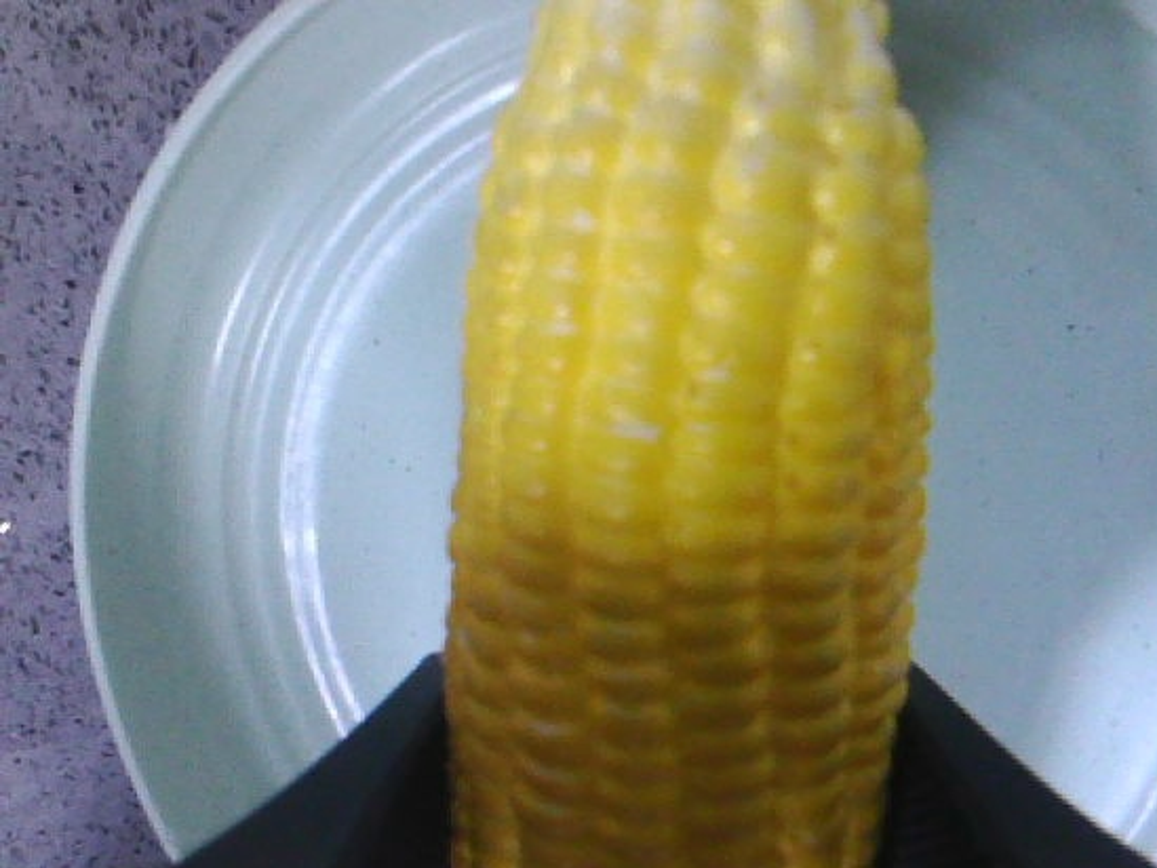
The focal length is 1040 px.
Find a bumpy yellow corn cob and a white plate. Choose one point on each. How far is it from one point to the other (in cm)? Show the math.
Bumpy yellow corn cob: at (685, 542), depth ≈ 8.5 cm
White plate: at (1134, 601), depth ≈ 14.1 cm
Offset across the image ≈ 6.3 cm
Depth offset = 14.1 - 8.5 = 5.6 cm
Distance = √(offset across the image² + depth offset²) = √(6.3² + 5.6²) = 8.4 cm
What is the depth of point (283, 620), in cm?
18.6
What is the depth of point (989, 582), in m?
0.148
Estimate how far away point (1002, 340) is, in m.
0.142
